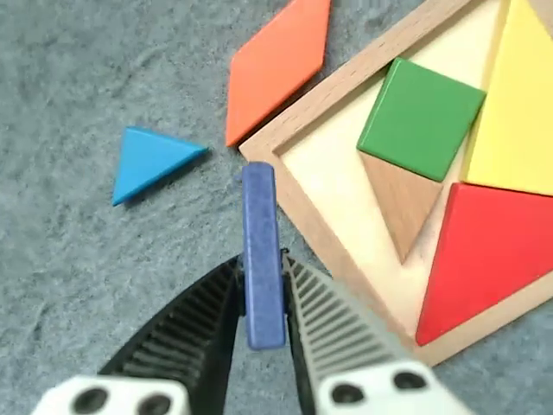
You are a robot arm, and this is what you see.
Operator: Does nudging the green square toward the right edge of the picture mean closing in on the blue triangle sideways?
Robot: No.
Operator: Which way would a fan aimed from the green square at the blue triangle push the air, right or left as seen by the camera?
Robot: Left.
